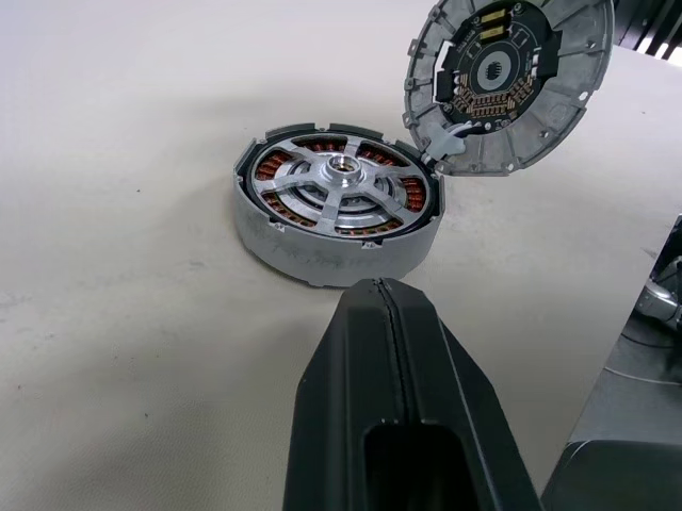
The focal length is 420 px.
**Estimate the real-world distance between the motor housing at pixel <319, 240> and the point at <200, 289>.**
1.8 inches

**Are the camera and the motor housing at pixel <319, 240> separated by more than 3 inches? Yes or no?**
yes

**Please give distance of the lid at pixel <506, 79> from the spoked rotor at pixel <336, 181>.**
3.0 inches

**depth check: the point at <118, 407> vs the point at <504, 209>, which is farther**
the point at <504, 209>

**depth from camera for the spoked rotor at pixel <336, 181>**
7.0 inches

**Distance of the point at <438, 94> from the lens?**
7.1 inches

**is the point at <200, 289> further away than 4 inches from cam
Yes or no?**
yes

